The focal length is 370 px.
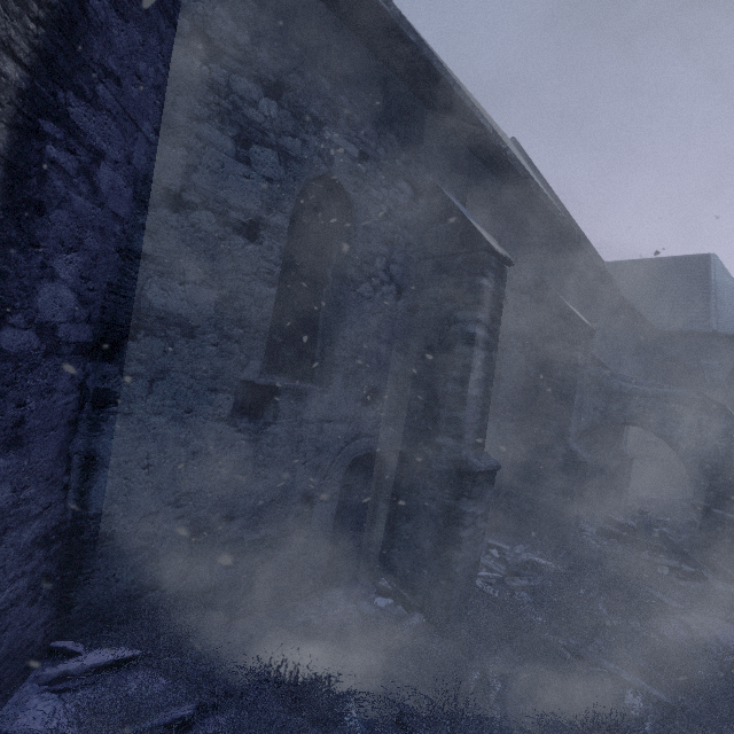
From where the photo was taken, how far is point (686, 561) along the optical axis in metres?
7.77

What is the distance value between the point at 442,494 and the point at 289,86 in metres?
5.22

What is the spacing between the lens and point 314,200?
4.77m

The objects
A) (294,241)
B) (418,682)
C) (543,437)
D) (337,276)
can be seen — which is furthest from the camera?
(543,437)

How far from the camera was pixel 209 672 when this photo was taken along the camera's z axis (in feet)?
10.6

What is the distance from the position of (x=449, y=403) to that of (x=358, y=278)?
2102 mm

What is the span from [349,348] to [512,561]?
5.03 m

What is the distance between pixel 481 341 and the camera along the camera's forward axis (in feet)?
16.3

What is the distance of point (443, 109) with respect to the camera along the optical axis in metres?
5.41

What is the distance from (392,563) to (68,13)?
6.30m

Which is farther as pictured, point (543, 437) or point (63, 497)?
point (543, 437)

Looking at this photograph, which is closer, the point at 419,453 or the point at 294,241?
the point at 294,241

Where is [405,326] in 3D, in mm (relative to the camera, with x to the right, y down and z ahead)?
(596, -632, 5695)

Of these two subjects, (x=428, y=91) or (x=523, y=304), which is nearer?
(x=428, y=91)

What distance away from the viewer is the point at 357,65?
15.1 ft

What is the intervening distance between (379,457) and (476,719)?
304 cm

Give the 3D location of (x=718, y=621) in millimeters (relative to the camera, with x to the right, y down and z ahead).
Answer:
(5440, 3931, 5680)

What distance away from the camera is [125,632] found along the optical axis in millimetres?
3449

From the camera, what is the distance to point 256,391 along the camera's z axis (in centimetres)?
415

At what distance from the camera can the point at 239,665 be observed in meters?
3.27

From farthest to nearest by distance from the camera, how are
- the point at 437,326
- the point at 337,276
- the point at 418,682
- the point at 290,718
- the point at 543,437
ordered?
the point at 543,437
the point at 437,326
the point at 337,276
the point at 418,682
the point at 290,718

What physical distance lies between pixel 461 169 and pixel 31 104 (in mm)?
5721

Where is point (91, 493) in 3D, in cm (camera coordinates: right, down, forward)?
(-242, 111, 322)
